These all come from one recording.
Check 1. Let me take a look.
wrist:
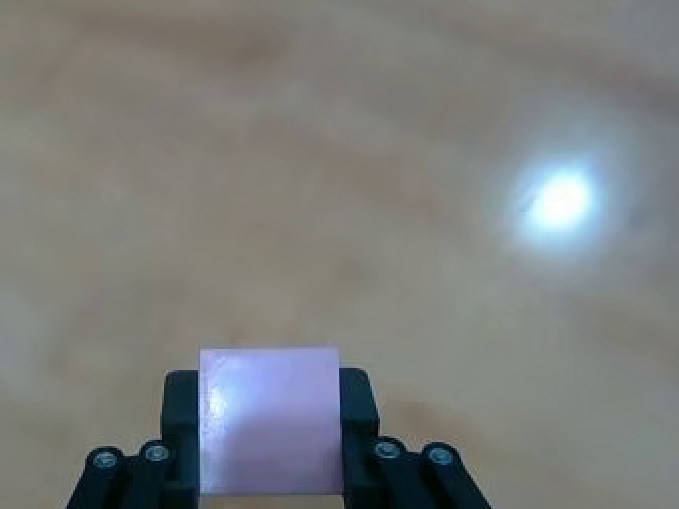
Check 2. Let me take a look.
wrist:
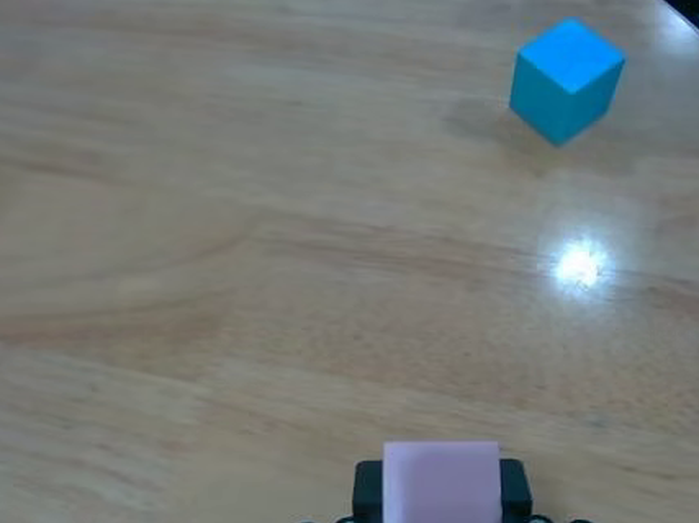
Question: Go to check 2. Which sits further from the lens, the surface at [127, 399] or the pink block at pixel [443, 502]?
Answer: The surface at [127, 399] sits farther back.

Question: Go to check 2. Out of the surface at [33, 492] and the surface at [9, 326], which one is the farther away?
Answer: It would be the surface at [9, 326].

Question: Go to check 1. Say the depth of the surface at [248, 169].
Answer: Somewhere near 10.6 inches.

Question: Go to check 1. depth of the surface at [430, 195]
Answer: Close to 10.7 inches.

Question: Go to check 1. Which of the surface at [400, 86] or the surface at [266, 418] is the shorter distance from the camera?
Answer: Should be the surface at [266, 418].

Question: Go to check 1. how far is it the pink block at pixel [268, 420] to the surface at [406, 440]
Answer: Around 3.3 inches, point to point.

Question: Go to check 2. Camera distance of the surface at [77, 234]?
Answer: It's 10.4 inches away.

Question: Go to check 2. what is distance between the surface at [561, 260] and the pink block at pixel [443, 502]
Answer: I get 4.6 inches.

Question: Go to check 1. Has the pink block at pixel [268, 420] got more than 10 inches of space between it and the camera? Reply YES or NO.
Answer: NO

